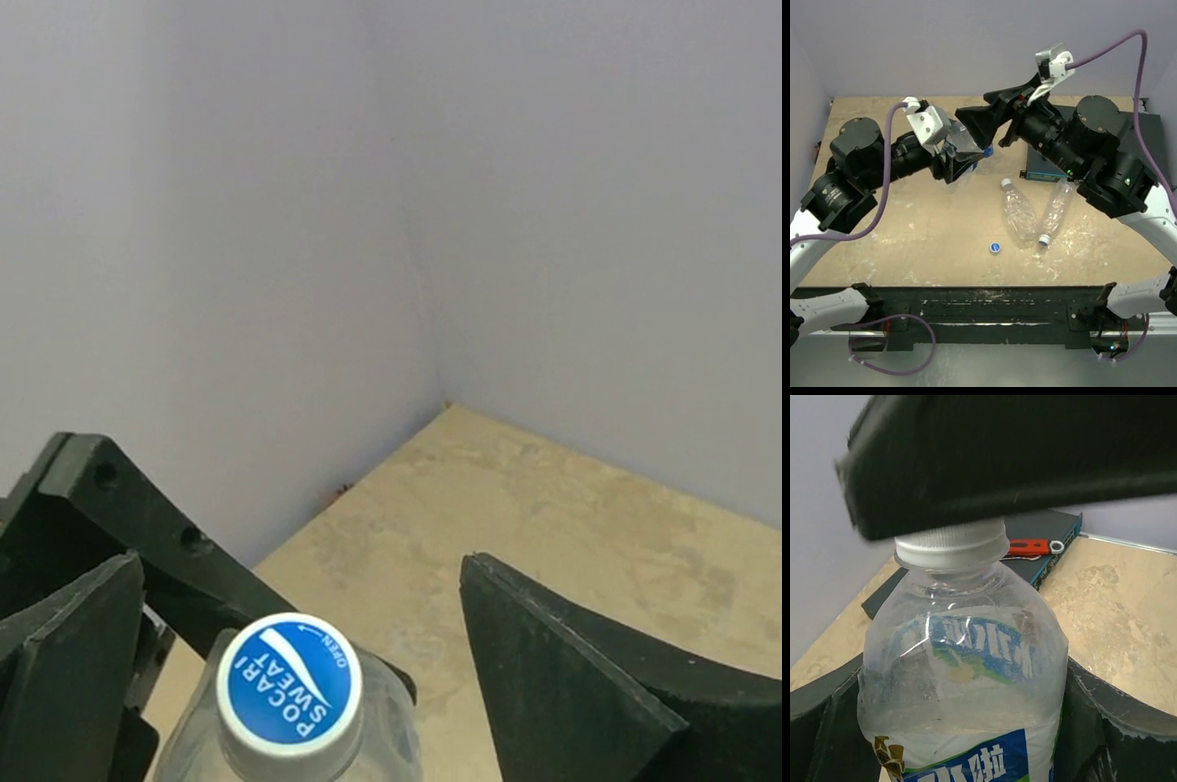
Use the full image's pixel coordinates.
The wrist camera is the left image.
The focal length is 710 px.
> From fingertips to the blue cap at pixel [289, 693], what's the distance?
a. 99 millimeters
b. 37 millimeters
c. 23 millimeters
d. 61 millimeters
c
